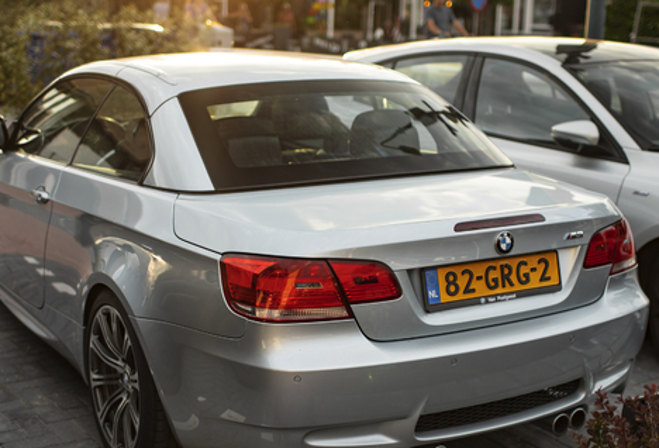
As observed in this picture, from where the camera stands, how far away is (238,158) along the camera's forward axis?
3561 mm

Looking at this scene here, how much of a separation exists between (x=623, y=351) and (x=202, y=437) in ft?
5.29

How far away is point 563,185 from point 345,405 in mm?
1443

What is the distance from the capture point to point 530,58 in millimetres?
5876

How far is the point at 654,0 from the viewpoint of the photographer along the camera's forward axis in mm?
30561

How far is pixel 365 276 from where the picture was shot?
116 inches

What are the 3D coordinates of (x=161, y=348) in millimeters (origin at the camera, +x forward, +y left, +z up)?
(3240, 594, -440)

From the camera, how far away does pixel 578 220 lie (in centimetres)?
336

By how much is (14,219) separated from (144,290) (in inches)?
64.4

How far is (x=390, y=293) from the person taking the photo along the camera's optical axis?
9.73 ft

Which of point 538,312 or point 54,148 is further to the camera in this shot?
point 54,148

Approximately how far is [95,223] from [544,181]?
1.84 metres

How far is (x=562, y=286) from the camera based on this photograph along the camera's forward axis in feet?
10.9

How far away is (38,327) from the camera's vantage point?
4.49 m

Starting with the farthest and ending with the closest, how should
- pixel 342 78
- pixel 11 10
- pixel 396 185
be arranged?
pixel 11 10 → pixel 342 78 → pixel 396 185

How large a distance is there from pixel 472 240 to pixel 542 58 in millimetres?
3086

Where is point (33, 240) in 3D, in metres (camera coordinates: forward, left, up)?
(4.40, 1.41, -0.08)

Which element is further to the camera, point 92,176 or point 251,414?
point 92,176

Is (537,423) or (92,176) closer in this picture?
(537,423)

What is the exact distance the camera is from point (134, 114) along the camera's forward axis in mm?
3935

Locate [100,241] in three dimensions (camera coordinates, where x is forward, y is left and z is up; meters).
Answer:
(3.68, 0.91, -0.07)

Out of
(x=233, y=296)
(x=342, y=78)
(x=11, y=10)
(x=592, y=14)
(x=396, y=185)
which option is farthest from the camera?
(x=11, y=10)

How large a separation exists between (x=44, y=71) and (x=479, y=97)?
22.6ft
